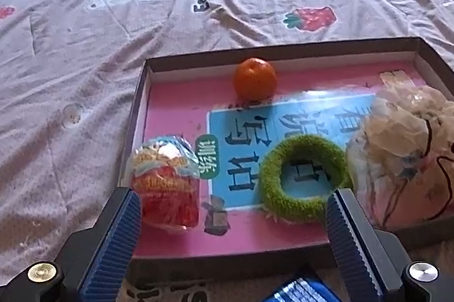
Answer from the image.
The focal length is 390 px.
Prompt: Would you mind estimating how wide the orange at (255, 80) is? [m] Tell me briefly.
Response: The orange at (255, 80) is roughly 0.041 meters across.

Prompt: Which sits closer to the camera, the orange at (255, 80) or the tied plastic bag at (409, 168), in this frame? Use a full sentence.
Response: Between the orange at (255, 80) and the tied plastic bag at (409, 168), the lens is nearest to the tied plastic bag.

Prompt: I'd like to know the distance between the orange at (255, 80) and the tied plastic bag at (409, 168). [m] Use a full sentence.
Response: The distance of the orange at (255, 80) from the tied plastic bag at (409, 168) is about 0.170 meters.

